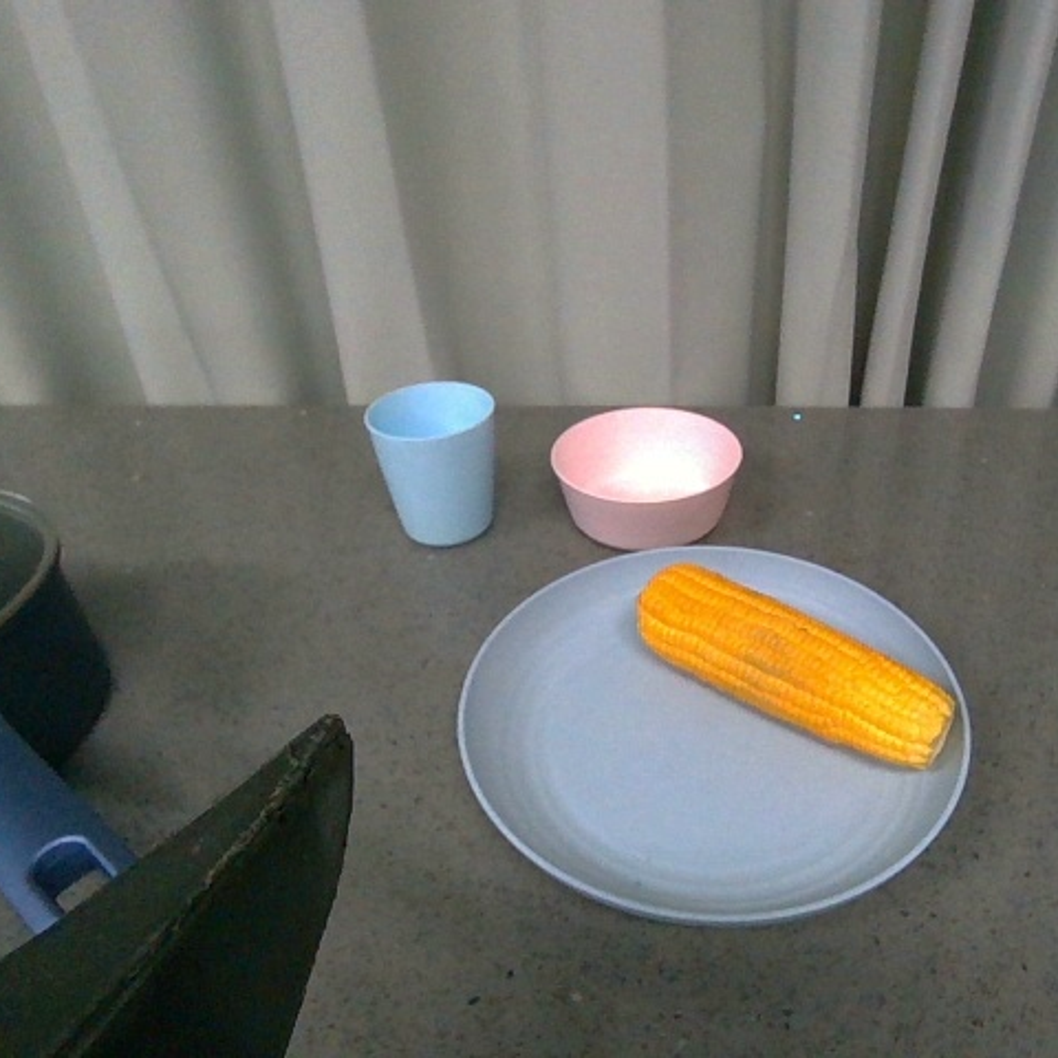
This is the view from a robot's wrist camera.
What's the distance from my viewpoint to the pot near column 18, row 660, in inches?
14.8 inches
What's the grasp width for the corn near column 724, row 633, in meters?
0.047 meters
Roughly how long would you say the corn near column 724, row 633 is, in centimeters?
15.4 centimeters
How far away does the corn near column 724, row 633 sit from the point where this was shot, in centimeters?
40.7 centimeters
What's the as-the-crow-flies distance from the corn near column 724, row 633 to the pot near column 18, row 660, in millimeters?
309 millimeters
